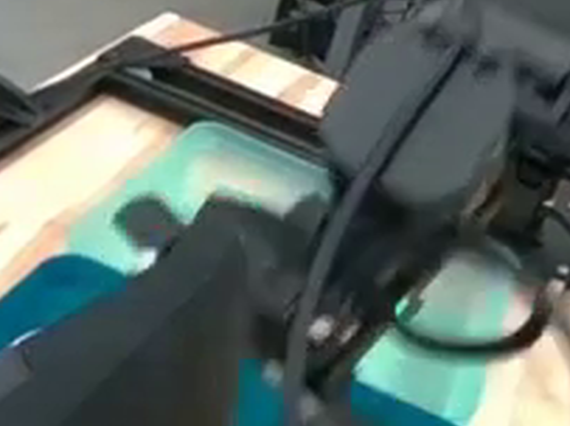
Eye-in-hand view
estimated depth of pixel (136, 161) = 0.747 meters
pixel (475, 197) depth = 0.323 meters
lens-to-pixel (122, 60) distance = 0.841 meters
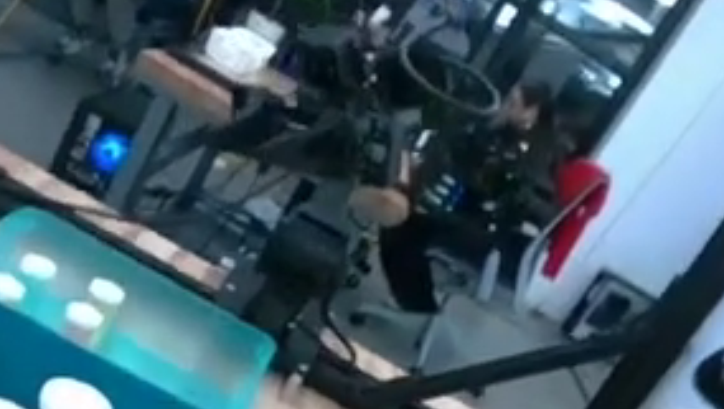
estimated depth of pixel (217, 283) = 0.996 meters
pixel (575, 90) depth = 5.519 meters
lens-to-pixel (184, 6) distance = 4.831 meters
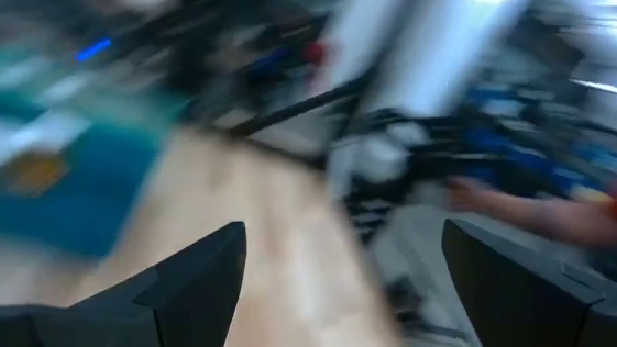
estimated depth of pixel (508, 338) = 0.076 meters
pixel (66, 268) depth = 0.304 meters
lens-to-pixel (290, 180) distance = 0.675 meters
